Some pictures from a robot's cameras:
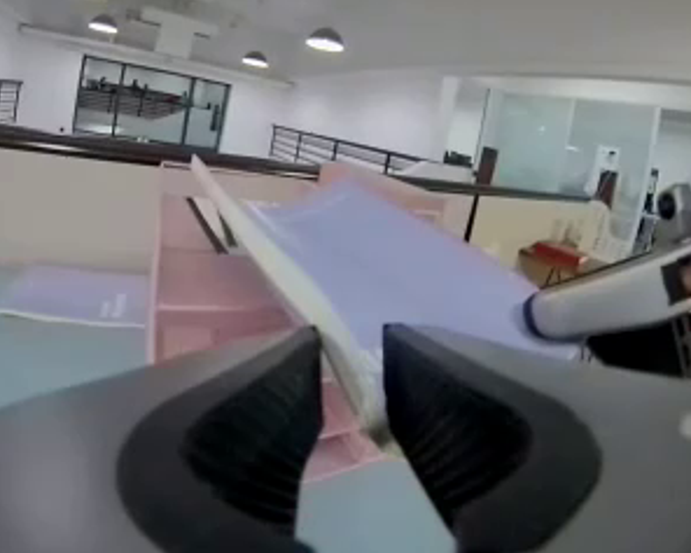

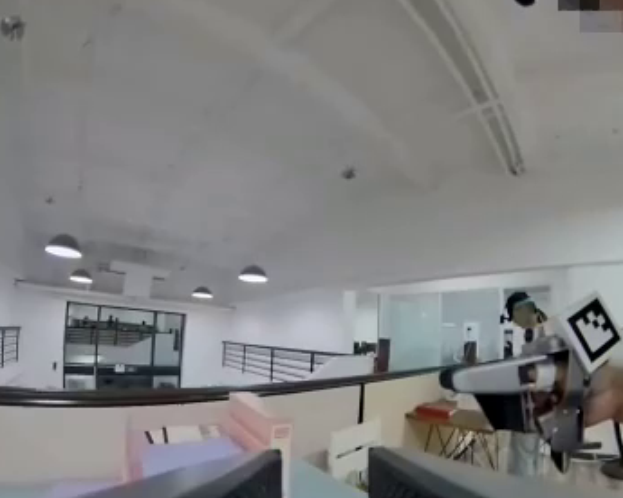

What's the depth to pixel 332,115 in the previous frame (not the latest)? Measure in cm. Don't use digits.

Five hundred fifty-six centimetres.

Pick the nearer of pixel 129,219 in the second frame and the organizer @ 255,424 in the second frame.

The organizer @ 255,424 in the second frame.

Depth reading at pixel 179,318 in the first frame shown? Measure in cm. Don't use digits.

Twenty-three centimetres.

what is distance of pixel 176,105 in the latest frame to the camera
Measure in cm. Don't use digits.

Two hundred seventy-six centimetres.

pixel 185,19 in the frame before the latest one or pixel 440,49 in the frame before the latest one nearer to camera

Pixel 440,49 in the frame before the latest one.

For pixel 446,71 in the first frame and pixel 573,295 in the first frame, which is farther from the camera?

Pixel 446,71 in the first frame.

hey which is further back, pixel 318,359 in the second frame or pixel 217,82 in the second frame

Pixel 318,359 in the second frame.

